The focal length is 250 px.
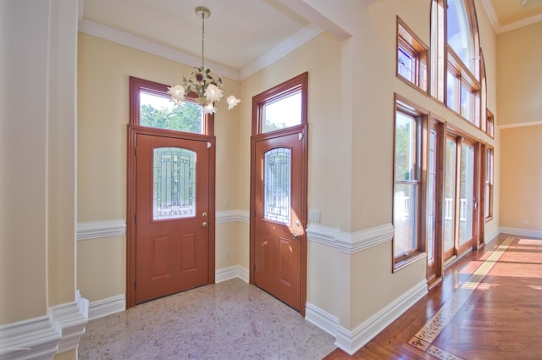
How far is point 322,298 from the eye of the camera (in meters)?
2.58

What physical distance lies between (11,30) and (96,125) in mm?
2023

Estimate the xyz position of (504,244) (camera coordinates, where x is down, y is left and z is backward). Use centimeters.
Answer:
(151, -548, -578)

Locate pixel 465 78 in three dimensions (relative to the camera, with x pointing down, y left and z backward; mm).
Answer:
(-1990, -3806, -4824)

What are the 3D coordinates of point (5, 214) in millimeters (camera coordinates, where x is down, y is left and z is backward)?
(127, 972, -901)

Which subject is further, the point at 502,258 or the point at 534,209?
the point at 534,209

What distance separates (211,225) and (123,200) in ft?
3.89

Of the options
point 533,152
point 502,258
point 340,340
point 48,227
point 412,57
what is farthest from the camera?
point 533,152

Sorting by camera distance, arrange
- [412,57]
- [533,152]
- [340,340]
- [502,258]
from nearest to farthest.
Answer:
1. [340,340]
2. [412,57]
3. [502,258]
4. [533,152]

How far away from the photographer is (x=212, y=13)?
2531 mm

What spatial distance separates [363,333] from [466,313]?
1437 mm

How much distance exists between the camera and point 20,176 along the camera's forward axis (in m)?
0.92

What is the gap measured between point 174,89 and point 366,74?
181cm

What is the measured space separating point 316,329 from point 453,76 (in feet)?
15.9

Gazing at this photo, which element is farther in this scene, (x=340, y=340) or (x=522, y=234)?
(x=522, y=234)

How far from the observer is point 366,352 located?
7.12 ft

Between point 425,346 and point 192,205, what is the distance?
9.76 feet

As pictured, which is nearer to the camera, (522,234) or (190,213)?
(190,213)

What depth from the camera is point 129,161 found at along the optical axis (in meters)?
2.88

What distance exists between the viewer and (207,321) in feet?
8.69

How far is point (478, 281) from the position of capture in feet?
12.0

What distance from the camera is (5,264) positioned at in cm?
91

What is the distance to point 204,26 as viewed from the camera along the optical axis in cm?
275
